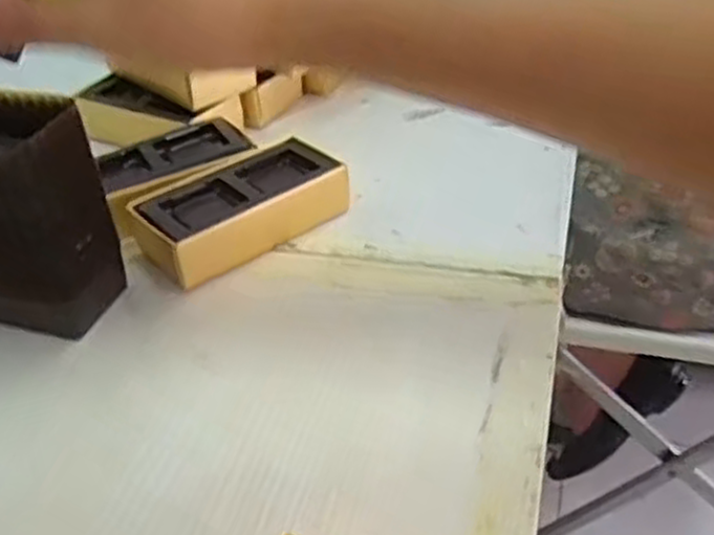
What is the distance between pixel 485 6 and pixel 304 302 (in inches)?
7.94

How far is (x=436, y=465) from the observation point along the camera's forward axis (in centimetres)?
33.5

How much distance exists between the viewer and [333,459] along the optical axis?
34.2 cm

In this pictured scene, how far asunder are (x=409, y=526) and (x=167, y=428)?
0.403ft

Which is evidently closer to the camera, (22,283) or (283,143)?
(22,283)

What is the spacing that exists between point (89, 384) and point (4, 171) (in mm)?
113

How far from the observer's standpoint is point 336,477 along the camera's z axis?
1.092 ft

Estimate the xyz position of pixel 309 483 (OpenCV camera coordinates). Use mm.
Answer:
(-19, 88, 333)

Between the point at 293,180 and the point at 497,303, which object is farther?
the point at 293,180

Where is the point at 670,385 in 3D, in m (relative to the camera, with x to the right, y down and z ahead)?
(0.406, 0.154, 1.083)

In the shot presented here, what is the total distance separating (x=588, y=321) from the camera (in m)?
0.823

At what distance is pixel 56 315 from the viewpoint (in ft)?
1.308

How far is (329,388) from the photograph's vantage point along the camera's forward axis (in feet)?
1.243

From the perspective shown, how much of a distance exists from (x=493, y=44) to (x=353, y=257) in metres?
0.198

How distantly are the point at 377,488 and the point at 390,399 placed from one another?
5.2cm

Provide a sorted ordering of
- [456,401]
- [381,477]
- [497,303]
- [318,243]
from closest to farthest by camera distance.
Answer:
1. [381,477]
2. [456,401]
3. [497,303]
4. [318,243]

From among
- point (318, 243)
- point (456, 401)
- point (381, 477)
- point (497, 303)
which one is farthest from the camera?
point (318, 243)

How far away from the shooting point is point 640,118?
0.894ft

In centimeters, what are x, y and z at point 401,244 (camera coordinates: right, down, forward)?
(2.4, -1.3, 45.4)

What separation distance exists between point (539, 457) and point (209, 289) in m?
0.194

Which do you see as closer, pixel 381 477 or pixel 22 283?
pixel 381 477

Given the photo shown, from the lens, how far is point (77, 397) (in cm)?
38.9

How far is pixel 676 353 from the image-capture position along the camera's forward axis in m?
0.821
